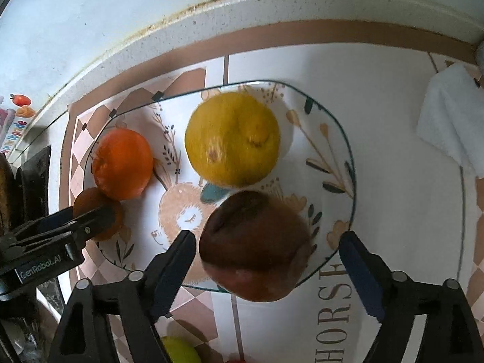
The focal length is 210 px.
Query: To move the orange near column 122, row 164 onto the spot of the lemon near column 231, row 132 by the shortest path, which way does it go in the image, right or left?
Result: right
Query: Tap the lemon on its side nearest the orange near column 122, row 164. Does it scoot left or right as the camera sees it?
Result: right
